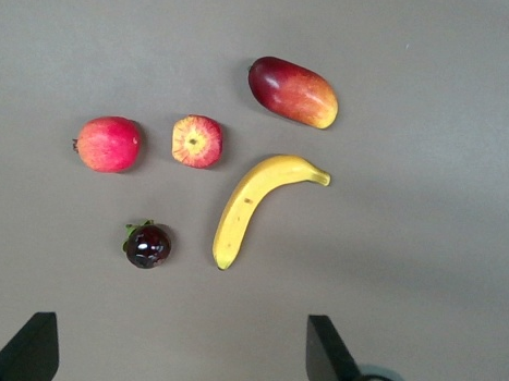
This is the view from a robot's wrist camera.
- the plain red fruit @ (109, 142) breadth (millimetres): 84
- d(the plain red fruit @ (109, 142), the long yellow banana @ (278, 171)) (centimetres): 21.7
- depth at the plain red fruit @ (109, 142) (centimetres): 52.7
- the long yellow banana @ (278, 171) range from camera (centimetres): 54.4
